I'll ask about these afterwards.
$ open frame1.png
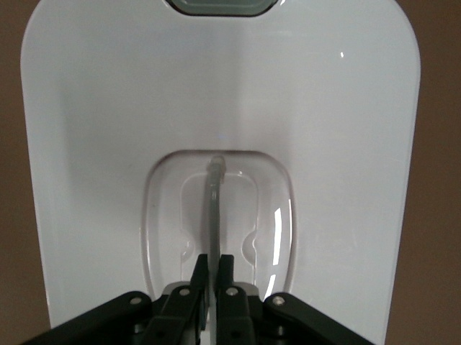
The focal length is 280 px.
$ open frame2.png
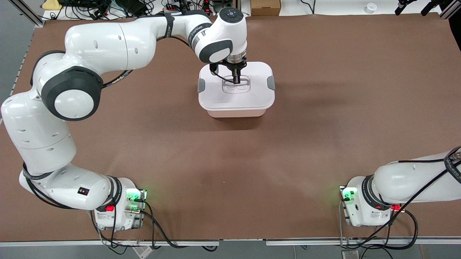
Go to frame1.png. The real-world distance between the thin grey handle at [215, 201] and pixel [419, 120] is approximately 5.2 inches.
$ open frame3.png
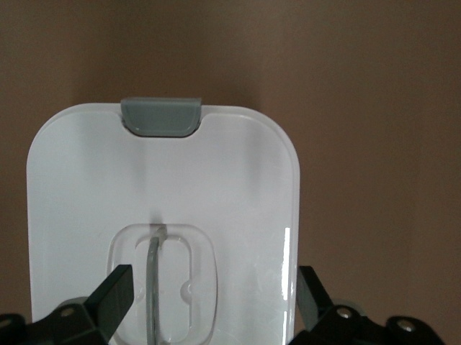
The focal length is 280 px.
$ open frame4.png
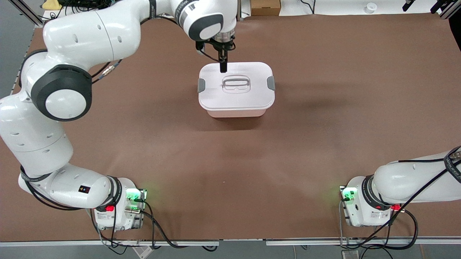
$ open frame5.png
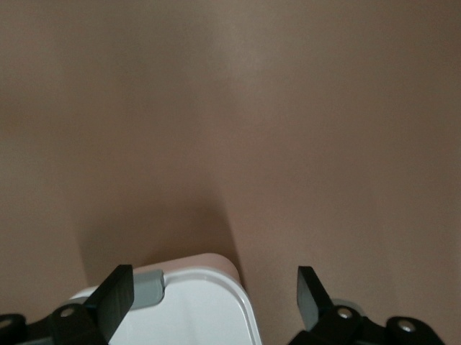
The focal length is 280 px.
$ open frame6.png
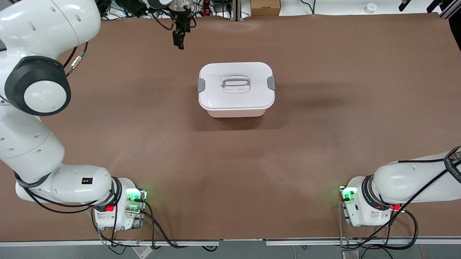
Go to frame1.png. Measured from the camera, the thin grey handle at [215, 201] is 6.5 inches away.
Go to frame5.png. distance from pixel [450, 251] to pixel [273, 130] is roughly 13.2 inches
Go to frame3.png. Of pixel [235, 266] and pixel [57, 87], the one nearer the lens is pixel [235, 266].
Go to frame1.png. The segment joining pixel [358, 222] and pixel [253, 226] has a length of 2.6 inches.
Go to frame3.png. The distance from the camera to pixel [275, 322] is 9.9 inches.
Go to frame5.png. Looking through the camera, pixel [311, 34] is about 16.9 inches away.
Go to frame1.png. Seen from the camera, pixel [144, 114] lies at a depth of 6.3 inches.
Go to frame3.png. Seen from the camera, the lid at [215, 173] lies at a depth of 9.3 inches.
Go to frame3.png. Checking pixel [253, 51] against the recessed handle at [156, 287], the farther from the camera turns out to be pixel [253, 51].
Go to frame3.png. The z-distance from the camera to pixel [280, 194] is 9.4 inches.
